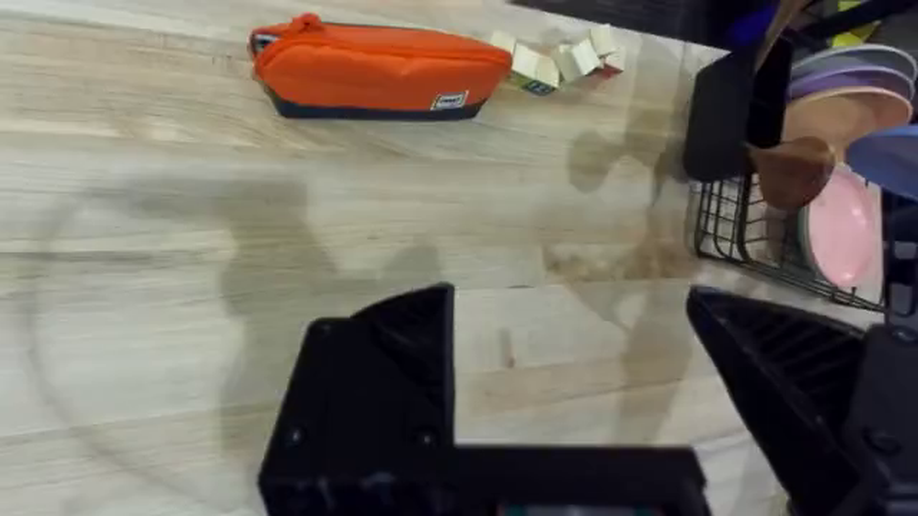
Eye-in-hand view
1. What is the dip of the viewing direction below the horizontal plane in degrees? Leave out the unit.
64
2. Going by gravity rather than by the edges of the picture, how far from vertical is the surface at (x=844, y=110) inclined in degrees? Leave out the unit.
17
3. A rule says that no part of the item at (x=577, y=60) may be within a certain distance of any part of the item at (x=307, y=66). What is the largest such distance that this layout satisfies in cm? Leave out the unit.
10
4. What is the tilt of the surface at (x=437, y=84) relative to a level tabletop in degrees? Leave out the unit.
72
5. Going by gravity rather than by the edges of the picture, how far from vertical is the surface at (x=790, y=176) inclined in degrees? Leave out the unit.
11
